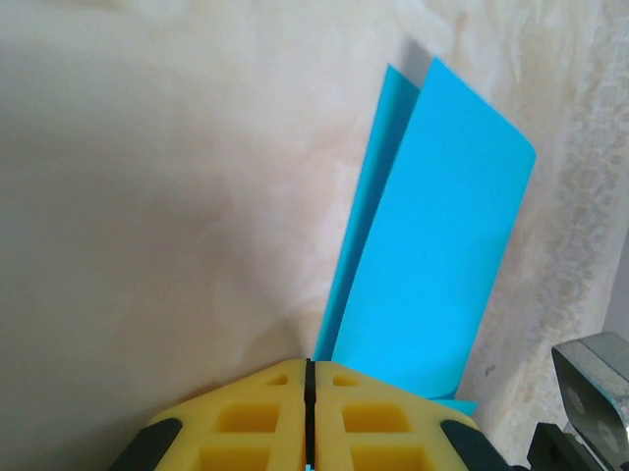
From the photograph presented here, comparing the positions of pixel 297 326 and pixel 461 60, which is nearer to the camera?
pixel 297 326

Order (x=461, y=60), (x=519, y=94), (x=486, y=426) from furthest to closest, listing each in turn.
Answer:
(x=486, y=426) > (x=519, y=94) > (x=461, y=60)

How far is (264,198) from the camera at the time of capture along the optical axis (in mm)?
76

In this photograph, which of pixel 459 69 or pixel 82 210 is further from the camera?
pixel 459 69

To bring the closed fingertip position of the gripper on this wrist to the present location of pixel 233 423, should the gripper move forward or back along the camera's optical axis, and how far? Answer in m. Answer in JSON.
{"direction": "back", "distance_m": 0.022}

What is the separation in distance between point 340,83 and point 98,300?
6.4 centimetres

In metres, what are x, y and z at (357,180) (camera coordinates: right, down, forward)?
(0.012, -0.014, 0.095)

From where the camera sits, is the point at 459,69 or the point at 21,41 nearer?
the point at 21,41

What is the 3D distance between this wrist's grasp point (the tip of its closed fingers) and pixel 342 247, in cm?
3.3

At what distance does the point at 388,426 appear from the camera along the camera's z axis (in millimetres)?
71

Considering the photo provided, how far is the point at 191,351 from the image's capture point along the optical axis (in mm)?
72

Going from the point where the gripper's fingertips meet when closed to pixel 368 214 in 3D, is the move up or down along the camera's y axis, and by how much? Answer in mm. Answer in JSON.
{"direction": "up", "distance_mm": 41}

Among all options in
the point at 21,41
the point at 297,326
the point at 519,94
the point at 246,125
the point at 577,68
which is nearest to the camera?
the point at 21,41

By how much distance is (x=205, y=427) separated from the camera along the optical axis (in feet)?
0.203

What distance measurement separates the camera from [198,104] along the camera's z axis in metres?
0.063

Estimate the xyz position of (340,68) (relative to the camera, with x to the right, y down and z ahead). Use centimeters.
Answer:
(0.7, -3.7, 8.3)

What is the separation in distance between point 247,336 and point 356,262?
3.6 centimetres

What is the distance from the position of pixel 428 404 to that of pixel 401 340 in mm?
54

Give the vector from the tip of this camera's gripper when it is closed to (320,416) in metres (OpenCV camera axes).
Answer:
(0.001, -0.004, -0.029)

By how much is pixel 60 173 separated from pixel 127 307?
0.075 ft

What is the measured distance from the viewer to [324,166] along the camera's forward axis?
3.39 inches

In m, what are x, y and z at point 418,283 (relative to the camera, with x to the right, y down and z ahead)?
(0.035, 0.014, 0.121)

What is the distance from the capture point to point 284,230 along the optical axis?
0.268ft

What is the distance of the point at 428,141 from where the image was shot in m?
0.106

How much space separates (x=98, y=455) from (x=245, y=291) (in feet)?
0.120

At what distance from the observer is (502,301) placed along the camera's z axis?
7.68 inches

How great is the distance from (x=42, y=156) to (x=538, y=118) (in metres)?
0.193
